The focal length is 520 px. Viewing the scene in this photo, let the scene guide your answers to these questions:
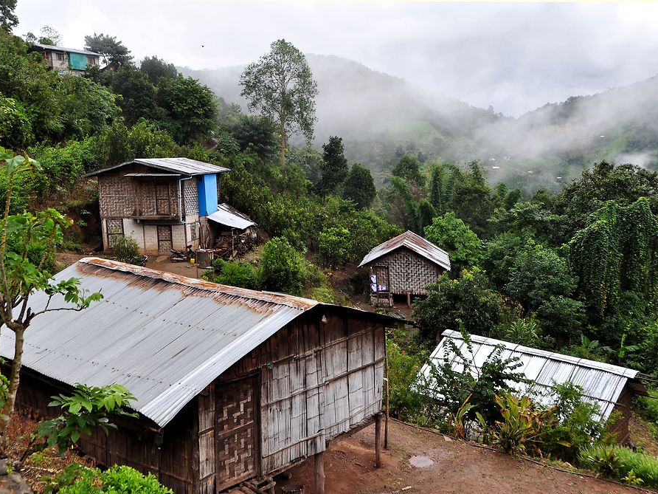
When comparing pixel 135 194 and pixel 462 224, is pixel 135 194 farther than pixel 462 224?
No

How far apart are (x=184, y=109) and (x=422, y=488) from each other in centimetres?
2735

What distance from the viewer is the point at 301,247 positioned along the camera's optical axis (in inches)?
1010

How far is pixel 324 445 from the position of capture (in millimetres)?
9375

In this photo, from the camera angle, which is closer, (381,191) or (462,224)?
(462,224)

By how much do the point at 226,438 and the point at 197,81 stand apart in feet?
97.8

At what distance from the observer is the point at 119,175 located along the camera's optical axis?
68.5 feet

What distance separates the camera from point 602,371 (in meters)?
14.1

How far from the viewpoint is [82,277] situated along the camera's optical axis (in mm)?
11165

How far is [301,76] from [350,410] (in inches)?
1094

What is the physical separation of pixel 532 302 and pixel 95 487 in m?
20.1

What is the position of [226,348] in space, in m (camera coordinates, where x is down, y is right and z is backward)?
(1.44, -1.46, -7.44)

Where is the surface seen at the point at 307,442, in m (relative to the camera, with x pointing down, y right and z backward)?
(3.39, -0.37, -9.05)

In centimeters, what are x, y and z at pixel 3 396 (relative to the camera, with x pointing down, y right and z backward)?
(166, -361, -576)

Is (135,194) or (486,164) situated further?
(486,164)

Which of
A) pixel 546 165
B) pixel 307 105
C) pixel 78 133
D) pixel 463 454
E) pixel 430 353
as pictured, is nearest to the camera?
pixel 463 454

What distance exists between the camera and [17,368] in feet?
15.8

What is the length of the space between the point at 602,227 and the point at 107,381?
65.9ft

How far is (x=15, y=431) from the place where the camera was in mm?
7552

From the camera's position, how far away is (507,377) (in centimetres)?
1242

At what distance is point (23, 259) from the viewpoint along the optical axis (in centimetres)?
481

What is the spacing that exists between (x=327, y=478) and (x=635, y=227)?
1767cm

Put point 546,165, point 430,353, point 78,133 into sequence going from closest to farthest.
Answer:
point 430,353
point 78,133
point 546,165
